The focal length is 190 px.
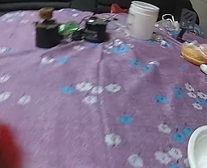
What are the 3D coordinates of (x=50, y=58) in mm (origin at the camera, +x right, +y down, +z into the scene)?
(-110, -57, 390)

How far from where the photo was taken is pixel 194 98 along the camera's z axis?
1.185ft

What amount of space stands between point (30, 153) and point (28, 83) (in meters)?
0.147

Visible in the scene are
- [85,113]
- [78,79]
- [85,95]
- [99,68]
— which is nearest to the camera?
[85,113]

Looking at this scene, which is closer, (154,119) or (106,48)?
(154,119)

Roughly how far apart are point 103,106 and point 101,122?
35mm

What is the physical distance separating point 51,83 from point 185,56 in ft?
1.248

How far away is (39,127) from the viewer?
0.244 m

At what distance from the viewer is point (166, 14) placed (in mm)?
1480

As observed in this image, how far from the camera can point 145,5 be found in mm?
561

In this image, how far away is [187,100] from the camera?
349 mm

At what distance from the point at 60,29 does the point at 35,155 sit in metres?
0.360

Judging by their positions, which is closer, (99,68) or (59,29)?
(99,68)

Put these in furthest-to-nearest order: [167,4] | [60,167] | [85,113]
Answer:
[167,4]
[85,113]
[60,167]

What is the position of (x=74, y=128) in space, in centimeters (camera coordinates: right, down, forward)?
(-4.0, 5.9, 25.1)

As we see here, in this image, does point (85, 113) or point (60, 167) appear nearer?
point (60, 167)

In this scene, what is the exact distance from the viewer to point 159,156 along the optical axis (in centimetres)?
23.0

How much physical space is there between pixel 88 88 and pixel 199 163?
213 mm

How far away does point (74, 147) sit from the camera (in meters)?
0.226

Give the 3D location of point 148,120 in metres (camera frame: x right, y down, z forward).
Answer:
(0.069, 0.055, 0.285)

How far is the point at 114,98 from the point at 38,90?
0.127 m

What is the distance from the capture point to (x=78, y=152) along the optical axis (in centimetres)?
22.1

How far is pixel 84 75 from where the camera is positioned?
0.357 m
